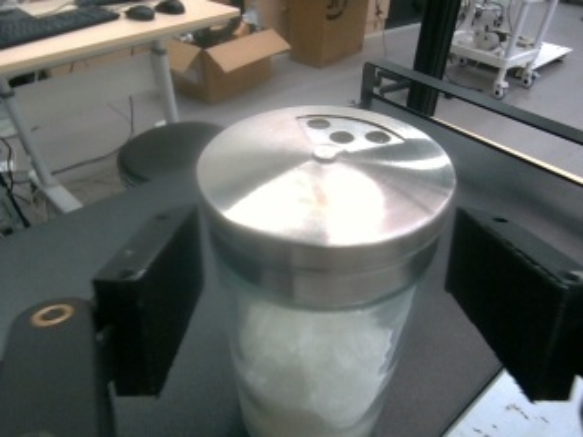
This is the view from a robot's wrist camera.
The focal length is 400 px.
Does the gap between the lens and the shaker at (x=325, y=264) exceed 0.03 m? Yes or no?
yes

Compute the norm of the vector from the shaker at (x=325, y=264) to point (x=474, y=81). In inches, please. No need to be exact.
approximately 114 in

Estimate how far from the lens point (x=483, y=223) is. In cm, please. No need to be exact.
approximately 9 cm

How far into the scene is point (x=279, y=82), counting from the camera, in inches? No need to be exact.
approximately 97 in

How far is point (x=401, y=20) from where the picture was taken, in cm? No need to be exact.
approximately 337 cm

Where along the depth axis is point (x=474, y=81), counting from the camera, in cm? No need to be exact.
approximately 256 cm

